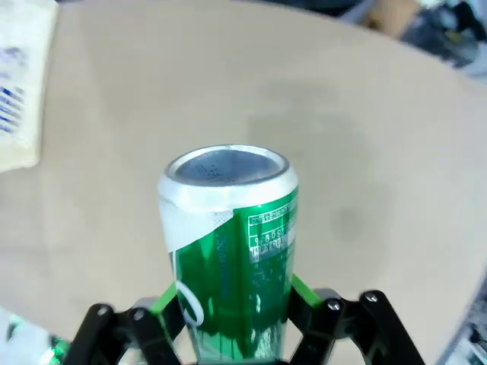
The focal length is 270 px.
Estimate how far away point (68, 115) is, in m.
0.316
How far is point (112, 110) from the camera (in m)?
0.316
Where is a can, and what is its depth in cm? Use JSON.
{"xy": [229, 195], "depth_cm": 7.6}
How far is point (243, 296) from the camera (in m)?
0.089
